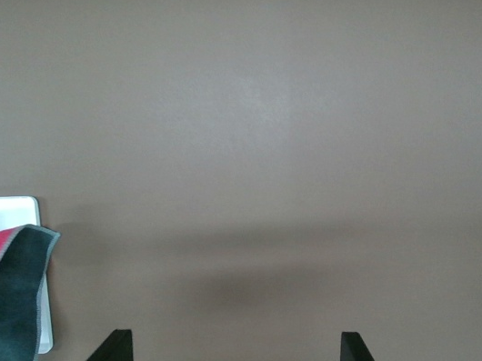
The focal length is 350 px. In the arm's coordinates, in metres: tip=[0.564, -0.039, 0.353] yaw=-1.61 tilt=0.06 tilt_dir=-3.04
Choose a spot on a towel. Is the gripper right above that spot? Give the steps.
Towel: pixel (8, 259)
Where the gripper would land: (252, 210)
Gap right in the image ≈ -0.324 m
Gap up in the image ≈ -0.051 m
Image right, in the arm's axes = (cos(yaw), sin(yaw)) = (cos(-1.61), sin(-1.61)) = (-0.039, -0.999)
Image up, in the arm's axes = (-sin(yaw), cos(yaw)) = (0.999, -0.039)
Move = gap right * image right + gap up * image up = -0.324 * (-0.039, -0.999) + (-0.051) * (0.999, -0.039) = (-0.038, 0.326) m
New position = tip + move = (0.564, -0.039) + (-0.038, 0.326) = (0.526, 0.287) m
Length of the move = sqrt((-0.038)^2 + 0.326^2) = 0.328 m
Lined up (within 0.02 m)? 0.328 >= 0.02, so no
